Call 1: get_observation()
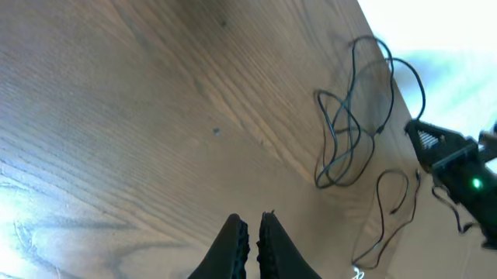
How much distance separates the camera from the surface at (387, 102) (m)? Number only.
0.626

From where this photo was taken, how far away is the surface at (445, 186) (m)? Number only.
0.368

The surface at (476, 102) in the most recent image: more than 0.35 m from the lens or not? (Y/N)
Y

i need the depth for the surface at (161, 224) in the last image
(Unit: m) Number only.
0.322

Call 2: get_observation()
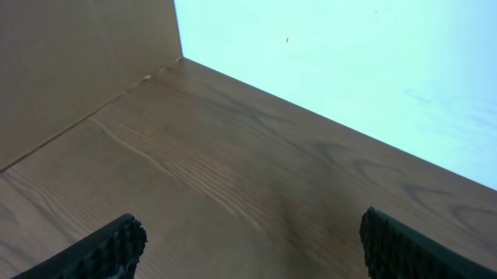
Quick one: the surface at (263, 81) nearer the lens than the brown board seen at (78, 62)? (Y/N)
N

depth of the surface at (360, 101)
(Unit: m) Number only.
0.578

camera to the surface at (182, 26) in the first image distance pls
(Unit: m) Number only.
0.299

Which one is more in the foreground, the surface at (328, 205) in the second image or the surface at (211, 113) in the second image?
surface at (328, 205) in the second image

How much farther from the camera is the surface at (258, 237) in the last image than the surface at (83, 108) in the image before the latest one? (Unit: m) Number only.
0.195

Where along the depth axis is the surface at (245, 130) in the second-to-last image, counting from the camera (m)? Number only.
0.379

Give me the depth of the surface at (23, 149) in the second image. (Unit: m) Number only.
0.530

